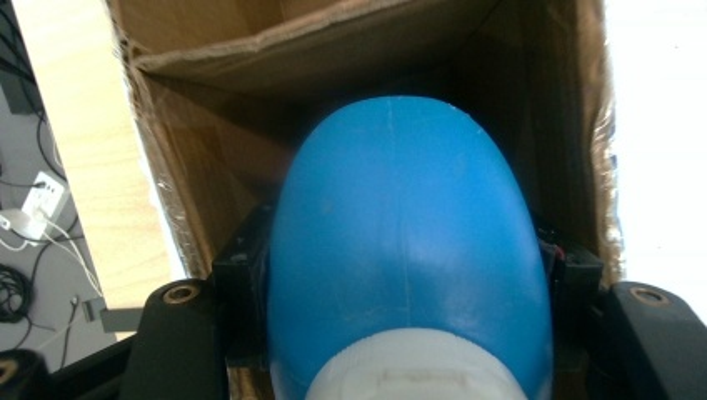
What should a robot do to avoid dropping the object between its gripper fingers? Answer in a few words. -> Keep a firm, steady grip
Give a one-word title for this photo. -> Grasp
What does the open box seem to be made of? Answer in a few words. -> Brown corrugated cardboard
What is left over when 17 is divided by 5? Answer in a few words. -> A remainder of 2
Find the distance between the spot at pixel (409, 309) and the camera. (Unit: cm) -> Depth: 6.3cm.
Compute the depth of the spot at pixel (244, 72) in camera coordinates. (Unit: cm) -> It's roughly 10.0cm from the lens.
Estimate the real-world distance between the blue bottle at (401, 242) and the spot at pixel (409, 309). (Unit: cm) -> That's roughly 1.2cm.
